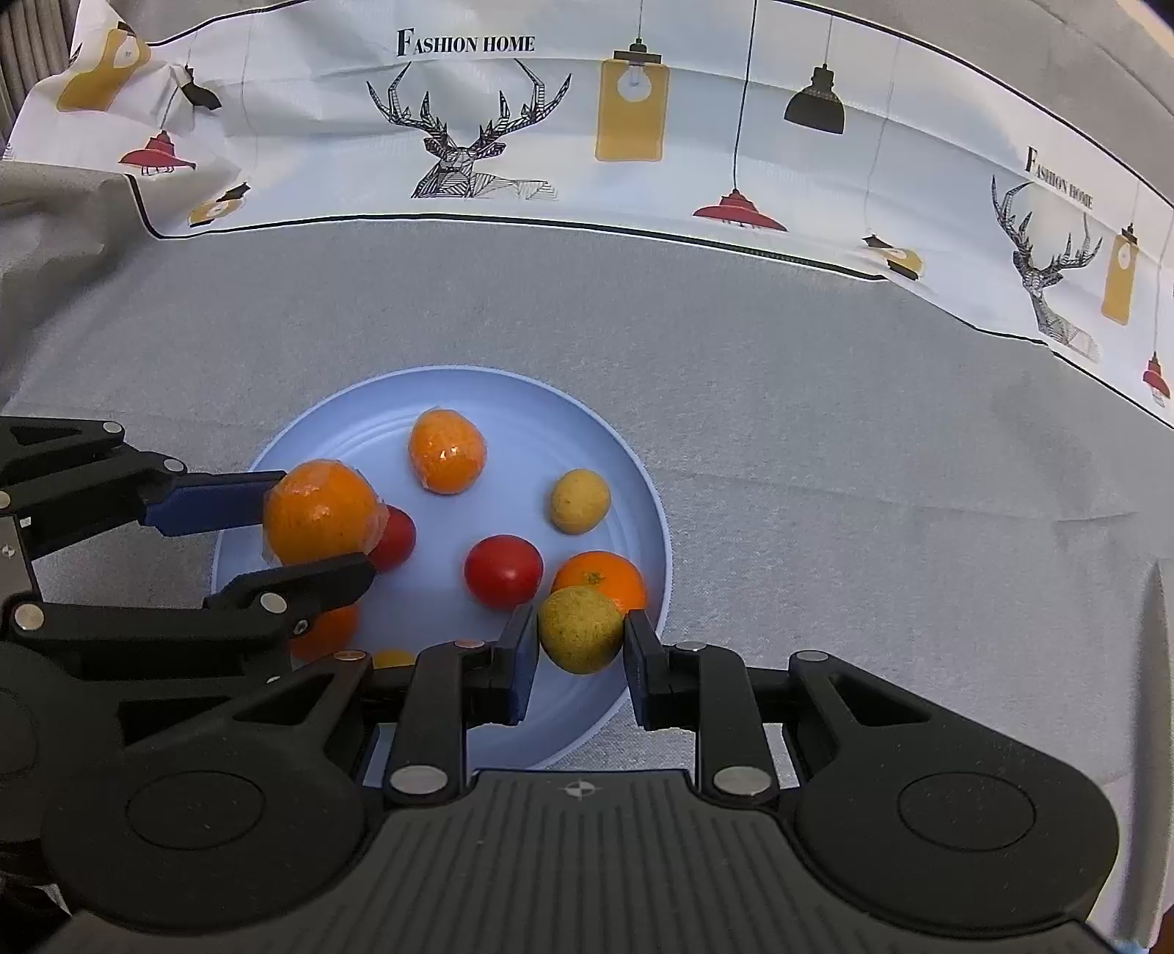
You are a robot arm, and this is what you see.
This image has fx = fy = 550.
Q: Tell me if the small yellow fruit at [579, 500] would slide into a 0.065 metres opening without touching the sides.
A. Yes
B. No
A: A
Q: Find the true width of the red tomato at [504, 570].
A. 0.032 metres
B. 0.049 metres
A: A
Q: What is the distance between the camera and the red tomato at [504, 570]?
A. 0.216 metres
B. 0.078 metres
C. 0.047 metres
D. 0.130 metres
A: A
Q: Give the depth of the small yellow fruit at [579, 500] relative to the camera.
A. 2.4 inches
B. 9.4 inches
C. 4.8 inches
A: B
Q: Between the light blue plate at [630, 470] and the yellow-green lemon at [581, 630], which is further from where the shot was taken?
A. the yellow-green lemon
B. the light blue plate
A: B
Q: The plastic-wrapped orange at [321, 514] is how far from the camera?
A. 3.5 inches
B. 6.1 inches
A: B
